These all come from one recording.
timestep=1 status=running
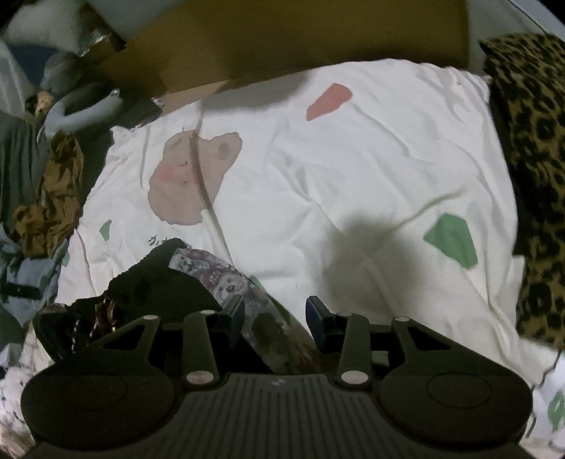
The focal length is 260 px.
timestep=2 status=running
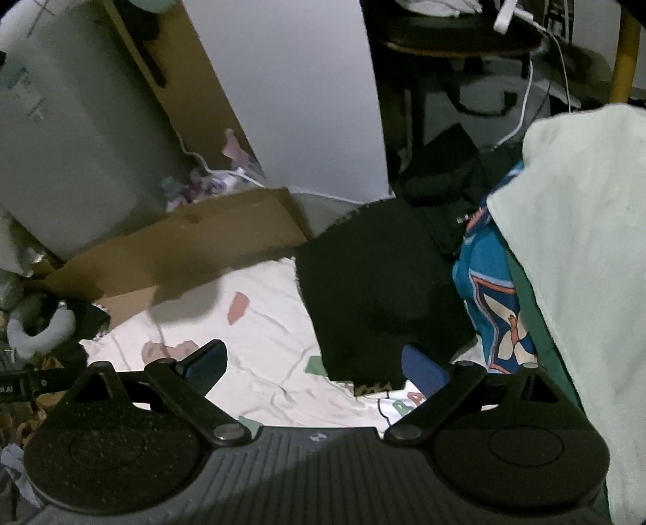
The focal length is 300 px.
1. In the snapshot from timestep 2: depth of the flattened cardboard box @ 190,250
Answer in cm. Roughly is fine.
68 centimeters
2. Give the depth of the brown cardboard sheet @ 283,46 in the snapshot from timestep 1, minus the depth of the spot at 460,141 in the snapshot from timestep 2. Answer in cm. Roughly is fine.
-27 centimeters
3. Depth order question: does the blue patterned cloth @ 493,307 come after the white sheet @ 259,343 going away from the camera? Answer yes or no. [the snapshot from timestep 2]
no
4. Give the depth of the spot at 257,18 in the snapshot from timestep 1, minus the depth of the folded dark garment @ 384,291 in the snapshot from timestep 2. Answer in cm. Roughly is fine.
-20 centimeters
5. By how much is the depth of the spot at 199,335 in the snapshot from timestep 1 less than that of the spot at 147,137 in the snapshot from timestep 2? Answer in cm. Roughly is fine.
57 centimeters
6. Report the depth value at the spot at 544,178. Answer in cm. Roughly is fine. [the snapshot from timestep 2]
22 centimeters
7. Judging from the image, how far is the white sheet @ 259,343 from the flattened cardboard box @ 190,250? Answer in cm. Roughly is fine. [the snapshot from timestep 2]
28 centimeters
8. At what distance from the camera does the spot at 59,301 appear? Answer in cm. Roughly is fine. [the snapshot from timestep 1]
43 centimeters
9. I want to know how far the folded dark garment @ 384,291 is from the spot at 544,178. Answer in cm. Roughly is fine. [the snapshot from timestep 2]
35 centimeters
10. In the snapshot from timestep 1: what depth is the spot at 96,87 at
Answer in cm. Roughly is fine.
60 centimeters
